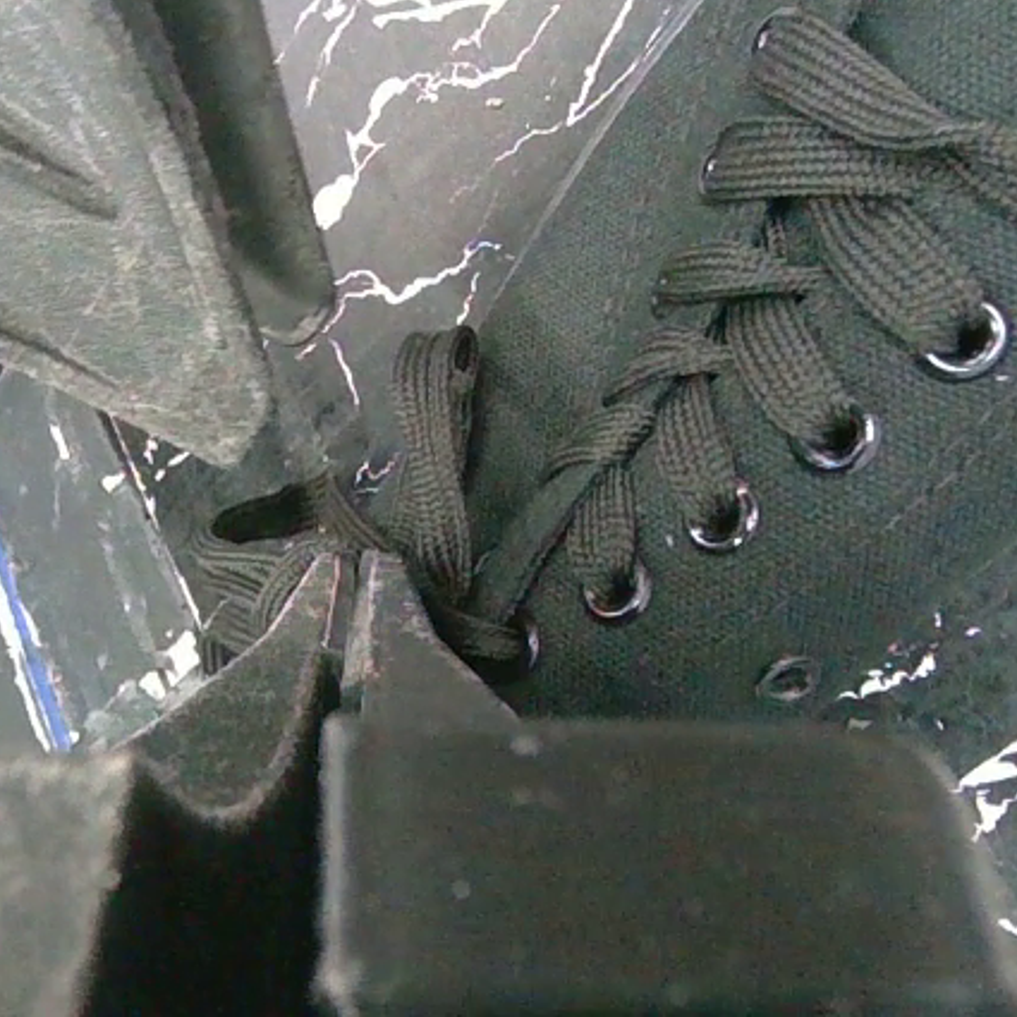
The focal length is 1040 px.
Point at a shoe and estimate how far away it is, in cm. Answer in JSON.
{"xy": [963, 226], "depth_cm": 10.9}
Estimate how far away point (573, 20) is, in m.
0.194
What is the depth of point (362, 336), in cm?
22.4
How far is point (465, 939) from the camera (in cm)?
3.0
